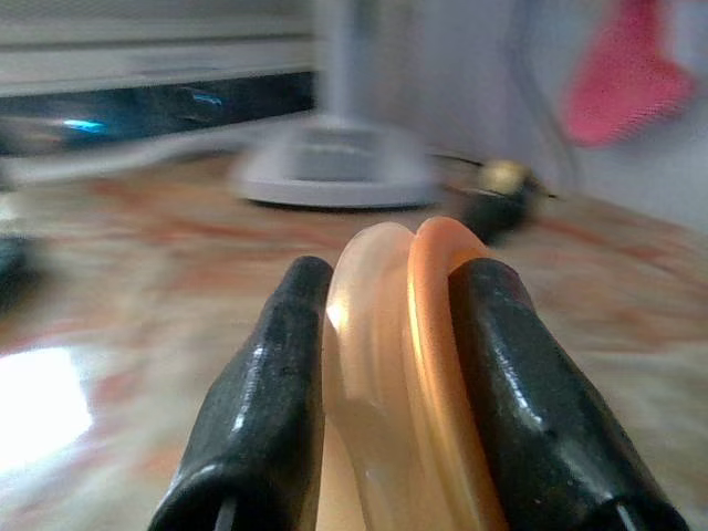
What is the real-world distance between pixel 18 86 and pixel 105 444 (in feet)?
1.62

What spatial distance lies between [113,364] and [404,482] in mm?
248

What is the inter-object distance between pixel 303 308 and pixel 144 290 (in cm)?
28.9

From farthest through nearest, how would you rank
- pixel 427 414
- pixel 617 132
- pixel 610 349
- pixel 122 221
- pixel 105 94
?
pixel 105 94
pixel 617 132
pixel 122 221
pixel 610 349
pixel 427 414

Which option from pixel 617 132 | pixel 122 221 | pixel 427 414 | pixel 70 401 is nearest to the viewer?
pixel 427 414

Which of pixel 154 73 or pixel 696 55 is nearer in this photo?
pixel 696 55

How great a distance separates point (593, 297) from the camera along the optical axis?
346 millimetres

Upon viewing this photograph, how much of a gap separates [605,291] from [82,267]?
41.8cm

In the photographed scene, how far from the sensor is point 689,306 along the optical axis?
347 millimetres

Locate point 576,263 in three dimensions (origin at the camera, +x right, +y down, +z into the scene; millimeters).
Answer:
(195, 2, 389)

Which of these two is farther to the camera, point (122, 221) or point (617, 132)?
point (617, 132)

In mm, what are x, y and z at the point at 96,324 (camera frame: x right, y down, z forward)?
(-172, 42, 294)

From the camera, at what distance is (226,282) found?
33.7 centimetres

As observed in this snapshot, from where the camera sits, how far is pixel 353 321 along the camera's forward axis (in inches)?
3.21

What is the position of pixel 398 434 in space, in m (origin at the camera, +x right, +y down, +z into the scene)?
(0.007, 0.028, 0.073)

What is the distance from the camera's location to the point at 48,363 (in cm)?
26.4

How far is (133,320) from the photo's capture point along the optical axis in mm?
298

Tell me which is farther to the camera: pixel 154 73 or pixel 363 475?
pixel 154 73

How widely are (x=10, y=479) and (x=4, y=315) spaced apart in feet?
0.46

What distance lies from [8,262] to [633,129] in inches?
22.58

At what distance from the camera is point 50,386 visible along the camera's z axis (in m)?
0.25

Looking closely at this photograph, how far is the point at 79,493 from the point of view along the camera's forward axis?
0.650ft

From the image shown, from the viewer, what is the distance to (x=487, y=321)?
0.224 feet
